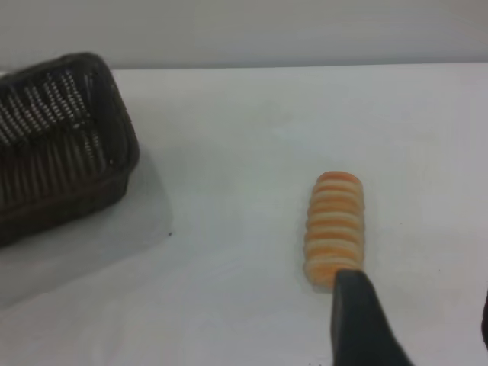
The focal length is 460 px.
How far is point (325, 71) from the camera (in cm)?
72.2
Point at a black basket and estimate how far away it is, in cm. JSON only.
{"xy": [70, 149], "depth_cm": 61.8}
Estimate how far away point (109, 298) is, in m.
0.522
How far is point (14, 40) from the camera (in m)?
0.744
